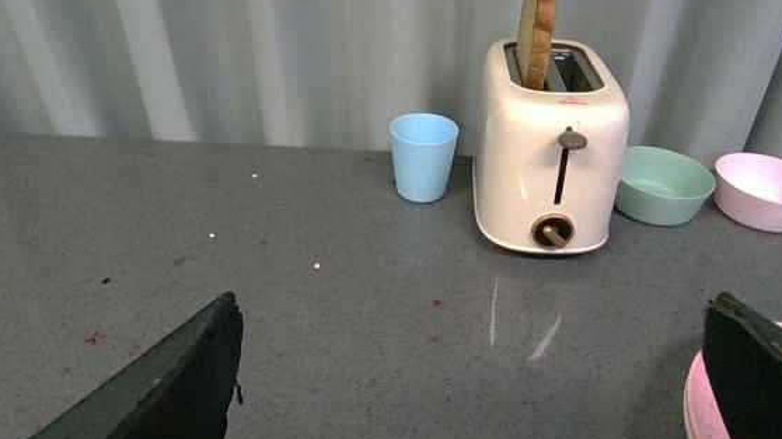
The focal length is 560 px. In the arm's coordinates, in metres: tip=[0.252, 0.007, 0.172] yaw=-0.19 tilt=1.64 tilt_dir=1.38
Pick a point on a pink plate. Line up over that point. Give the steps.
Pink plate: at (698, 411)
Going straight down, the gripper lands: below the image
Offset right in the image ≈ 0.192 m
Offset up in the image ≈ 0.198 m
Image right, in the arm's axes = (cos(yaw), sin(yaw)) = (cos(-0.19), sin(-0.19)) = (0.982, -0.189)
Image up, in the arm's axes = (-sin(yaw), cos(yaw)) = (0.189, 0.982)
Move = offset right × image right + offset up × image up = 0.192 × (0.982, -0.189) + 0.198 × (0.189, 0.982) = (0.226, 0.158) m
New position = tip + move = (0.252, 0.007) + (0.226, 0.158) = (0.478, 0.165) m
Length of the move = √(0.226² + 0.158²) = 0.276 m
Already lined up (within 0.02 m)? 0.276 ≥ 0.02, so no
